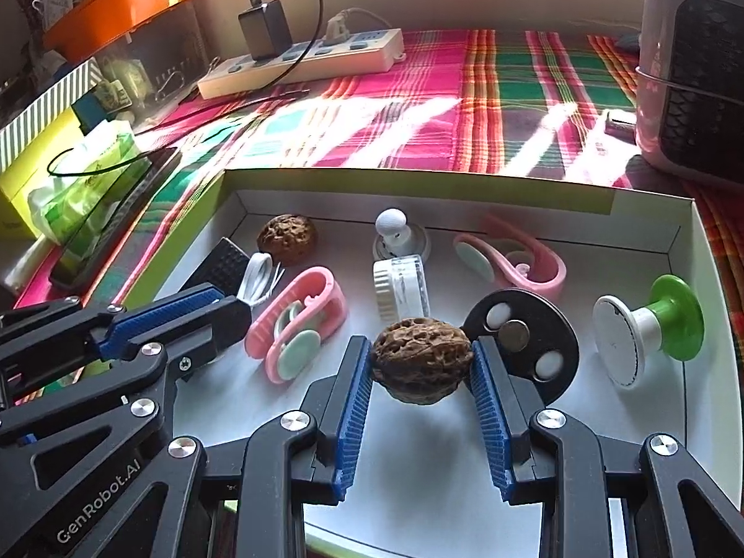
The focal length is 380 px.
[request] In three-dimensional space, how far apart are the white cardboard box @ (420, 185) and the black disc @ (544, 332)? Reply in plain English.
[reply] About 8.7 cm.
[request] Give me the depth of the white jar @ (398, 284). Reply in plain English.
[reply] About 13.8 cm from the camera.
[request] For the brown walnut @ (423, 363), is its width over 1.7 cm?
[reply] yes
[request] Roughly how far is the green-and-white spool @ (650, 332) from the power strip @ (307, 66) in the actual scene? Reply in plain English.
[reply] My estimate is 38.1 cm.
